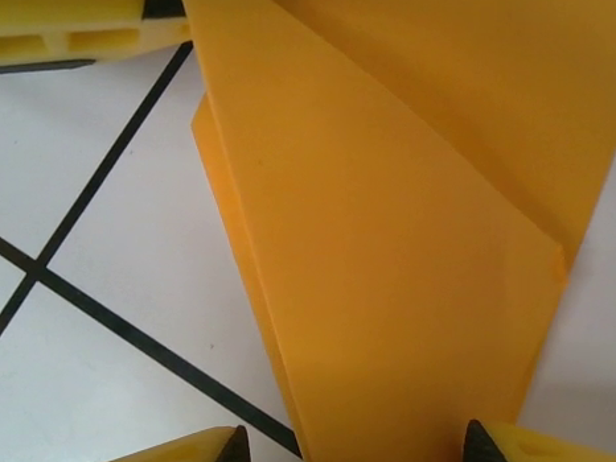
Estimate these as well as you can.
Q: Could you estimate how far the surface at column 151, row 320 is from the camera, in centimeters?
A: 12.7 cm from the camera.
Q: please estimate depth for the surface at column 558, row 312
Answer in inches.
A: Roughly 4.2 in from the viewpoint.
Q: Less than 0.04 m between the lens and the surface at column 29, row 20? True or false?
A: false
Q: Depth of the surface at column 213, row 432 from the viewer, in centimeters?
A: That's 8.6 cm.
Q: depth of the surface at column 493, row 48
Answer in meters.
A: Approximately 0.124 m.
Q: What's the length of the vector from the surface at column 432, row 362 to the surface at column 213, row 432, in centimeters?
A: They're about 4.5 cm apart.
